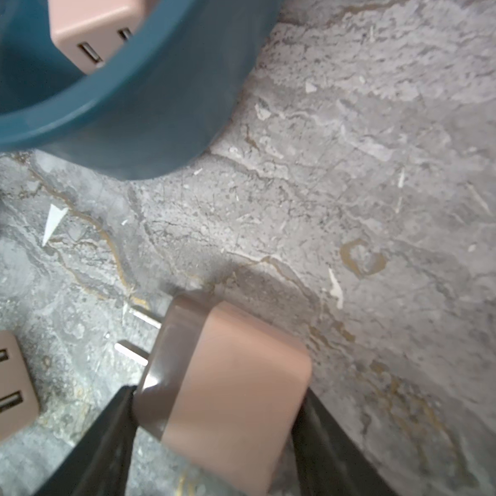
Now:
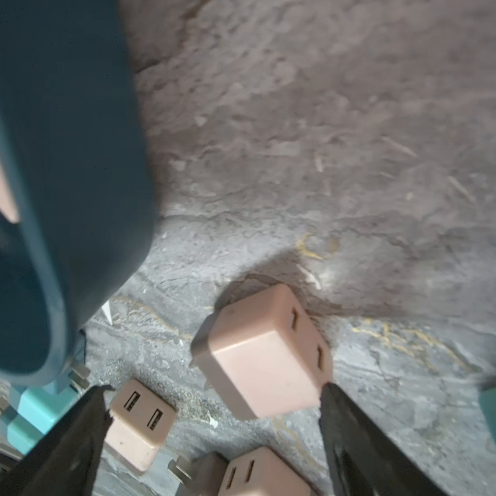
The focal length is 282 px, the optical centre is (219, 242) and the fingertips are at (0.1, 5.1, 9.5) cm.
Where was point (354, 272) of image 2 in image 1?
[387, 304]
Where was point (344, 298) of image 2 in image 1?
[362, 330]
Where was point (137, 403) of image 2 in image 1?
out of view
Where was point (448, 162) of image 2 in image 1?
out of view
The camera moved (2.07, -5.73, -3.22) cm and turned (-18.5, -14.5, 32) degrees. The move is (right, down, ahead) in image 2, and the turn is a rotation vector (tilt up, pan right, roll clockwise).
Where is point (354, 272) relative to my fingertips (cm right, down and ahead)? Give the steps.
Match in image 1: (387, 304)
Lens distortion: small
Corrected for the turn = (387, 304) rotated by (18.5, 14.5, -32) degrees = (493, 71)
Shift in y = 71 - 272 = -201 px
Pixels from centre = 71 - 242 = -171 px
Depth = (focal length * move down - pixels from centre * move ahead) / shift = (282 * (-5.73) - (-171) * (-3.22)) / (-201) = (-1615.86 - 550.62) / (-201) = -2166.48 / (-201) = 10.8 cm
Right of the camera = (x - centre x) * depth / focal length = (354 - 219) * 10.8 / 282 = 5.2 cm
Down from the camera = (y - centre y) * depth / focal length = (272 - 242) * 10.8 / 282 = 1.1 cm
Offset = (right, down, depth) - fingertips = (5.2, 1.1, 10.8) - (0.1, 5.1, 9.5) = (5.1, -4.0, 1.3) cm
Between the fingers? no
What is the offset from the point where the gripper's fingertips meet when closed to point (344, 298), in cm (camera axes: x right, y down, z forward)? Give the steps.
Match in image 1: (362, 330)
Lens distortion: small
Corrected for the turn = (362, 330) rotated by (18.5, 14.5, -32) degrees = (469, 120)
Shift in y = 120 - 298 = -178 px
Pixels from centre = 120 - 242 = -122 px
Depth = (focal length * move down - pixels from centre * move ahead) / shift = (282 * (-5.73) - (-122) * (-3.22)) / (-178) = (-1615.86 - 392.84) / (-178) = -2008.7 / (-178) = 11.3 cm
Right of the camera = (x - centre x) * depth / focal length = (344 - 219) * 11.3 / 282 = 5.0 cm
Down from the camera = (y - centre y) * depth / focal length = (298 - 242) * 11.3 / 282 = 2.2 cm
Offset = (right, down, depth) - fingertips = (5.0, 2.2, 11.3) - (0.1, 5.1, 9.5) = (4.9, -2.9, 1.8) cm
Between the fingers? no
